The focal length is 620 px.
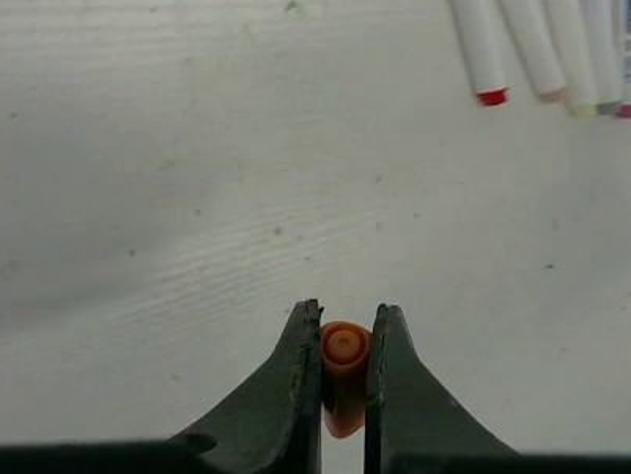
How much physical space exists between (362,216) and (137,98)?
0.09m

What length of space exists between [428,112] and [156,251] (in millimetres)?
113

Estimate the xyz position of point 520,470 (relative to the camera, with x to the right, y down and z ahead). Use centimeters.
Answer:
(1.1, 1.2, 3.2)

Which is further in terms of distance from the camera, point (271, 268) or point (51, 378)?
point (271, 268)

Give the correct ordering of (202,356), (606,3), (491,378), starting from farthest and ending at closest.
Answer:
(491,378), (606,3), (202,356)

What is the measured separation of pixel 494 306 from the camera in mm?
274

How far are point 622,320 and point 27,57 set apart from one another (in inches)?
11.71

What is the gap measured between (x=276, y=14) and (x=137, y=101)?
0.175 ft

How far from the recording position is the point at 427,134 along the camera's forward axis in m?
0.24

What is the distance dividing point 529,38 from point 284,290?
143 millimetres

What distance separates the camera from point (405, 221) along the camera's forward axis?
0.800 ft

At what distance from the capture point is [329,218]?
0.754ft

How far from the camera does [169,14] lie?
7.57 inches

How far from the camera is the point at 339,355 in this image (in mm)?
117

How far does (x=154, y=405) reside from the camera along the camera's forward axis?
0.22m

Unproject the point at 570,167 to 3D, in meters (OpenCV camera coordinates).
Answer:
(0.120, -0.033, 0.275)

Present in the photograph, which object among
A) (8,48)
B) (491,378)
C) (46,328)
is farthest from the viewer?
(491,378)

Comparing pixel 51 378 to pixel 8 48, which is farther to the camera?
pixel 51 378

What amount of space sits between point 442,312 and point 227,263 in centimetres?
9.9

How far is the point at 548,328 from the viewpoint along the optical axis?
0.959 ft

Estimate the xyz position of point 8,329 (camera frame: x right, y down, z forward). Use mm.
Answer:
(-90, 27, 195)

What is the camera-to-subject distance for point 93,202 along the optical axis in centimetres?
19.6

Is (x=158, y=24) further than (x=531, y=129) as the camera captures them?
No
